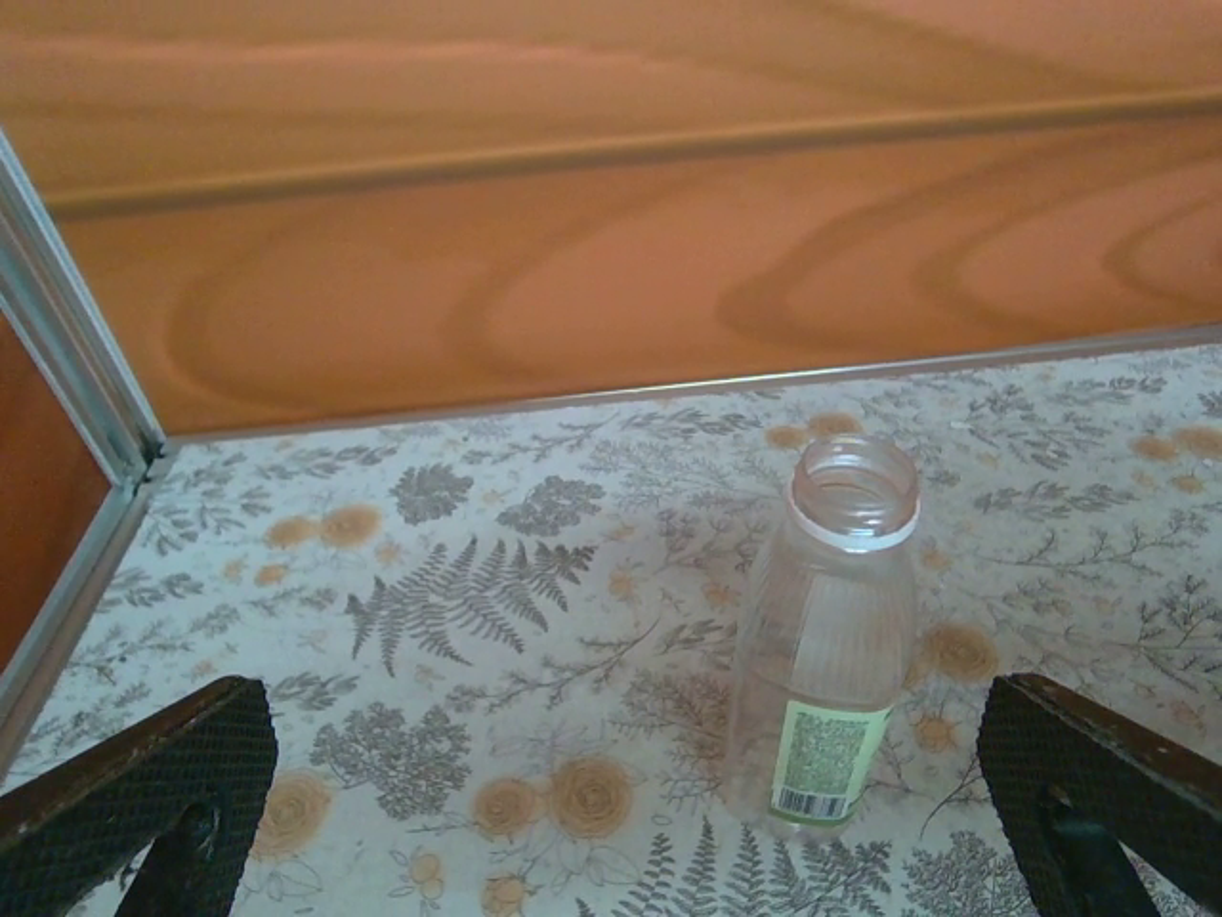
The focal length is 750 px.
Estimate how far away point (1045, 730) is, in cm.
8.2
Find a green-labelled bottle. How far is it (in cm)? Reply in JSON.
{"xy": [831, 640], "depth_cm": 24.1}
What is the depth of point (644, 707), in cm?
38.9
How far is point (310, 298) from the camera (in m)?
0.568
